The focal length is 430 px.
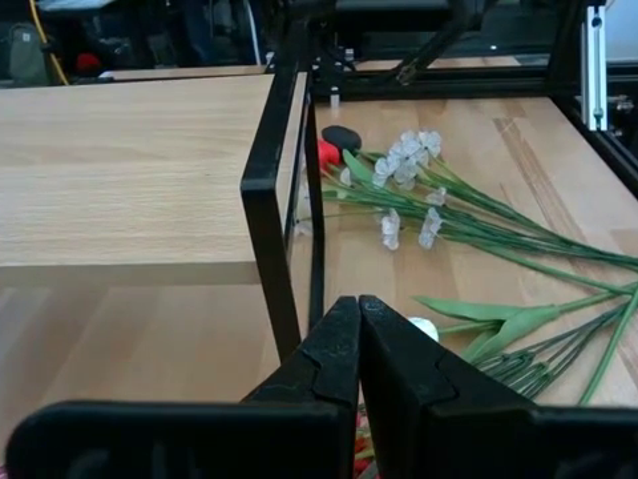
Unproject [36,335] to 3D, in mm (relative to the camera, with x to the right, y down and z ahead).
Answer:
(-217, 74, 321)

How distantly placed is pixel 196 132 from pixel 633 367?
1.012 feet

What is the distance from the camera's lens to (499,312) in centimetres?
29.9

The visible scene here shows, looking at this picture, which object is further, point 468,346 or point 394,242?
point 394,242

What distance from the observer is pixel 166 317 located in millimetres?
331

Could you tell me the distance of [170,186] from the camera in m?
0.192

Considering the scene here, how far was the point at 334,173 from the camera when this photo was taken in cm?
47.4

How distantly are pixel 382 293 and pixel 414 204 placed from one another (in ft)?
0.335

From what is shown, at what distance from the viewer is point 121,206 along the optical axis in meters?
0.182

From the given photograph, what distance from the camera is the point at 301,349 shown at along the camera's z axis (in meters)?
0.076

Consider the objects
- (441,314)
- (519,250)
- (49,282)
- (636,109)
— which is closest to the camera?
(49,282)

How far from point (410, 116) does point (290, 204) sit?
1.495 feet

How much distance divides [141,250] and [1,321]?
0.871 feet

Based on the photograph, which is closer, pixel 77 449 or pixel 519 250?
pixel 77 449

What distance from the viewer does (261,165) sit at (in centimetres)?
13.8

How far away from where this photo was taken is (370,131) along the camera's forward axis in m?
0.557

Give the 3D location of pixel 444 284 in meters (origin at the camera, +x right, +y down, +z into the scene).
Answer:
(0.099, 0.035, 0.344)

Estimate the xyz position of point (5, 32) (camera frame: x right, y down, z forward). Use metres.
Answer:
(-1.395, -0.921, 1.861)

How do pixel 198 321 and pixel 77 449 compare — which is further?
pixel 198 321

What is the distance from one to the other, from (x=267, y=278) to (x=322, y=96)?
529 millimetres

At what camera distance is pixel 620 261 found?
0.351m

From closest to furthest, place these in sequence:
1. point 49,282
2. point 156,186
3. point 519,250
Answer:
point 49,282 < point 156,186 < point 519,250

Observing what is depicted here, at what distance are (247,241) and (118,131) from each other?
0.447 feet
